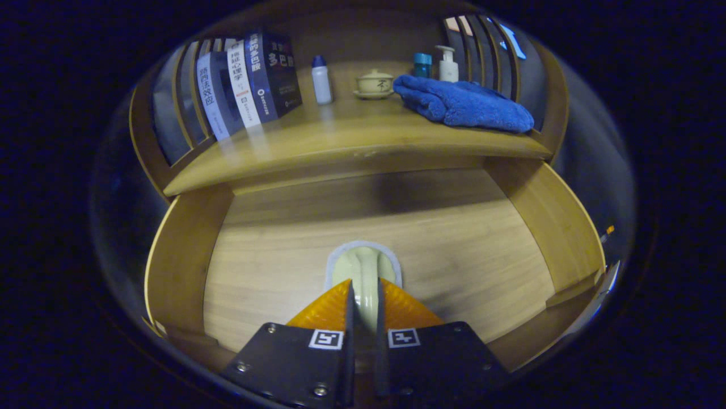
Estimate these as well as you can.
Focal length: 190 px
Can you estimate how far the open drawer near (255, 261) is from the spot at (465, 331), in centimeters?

roughly 23.6 centimeters

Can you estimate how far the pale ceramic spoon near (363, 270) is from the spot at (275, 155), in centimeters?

roughly 13.7 centimeters

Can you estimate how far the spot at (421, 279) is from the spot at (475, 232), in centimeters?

roughly 10.5 centimeters

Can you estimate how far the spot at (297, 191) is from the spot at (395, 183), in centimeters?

roughly 15.8 centimeters

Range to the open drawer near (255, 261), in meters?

The camera is 0.200 meters from the open drawer near (255, 261).

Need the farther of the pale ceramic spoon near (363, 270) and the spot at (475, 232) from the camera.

The spot at (475, 232) is farther.

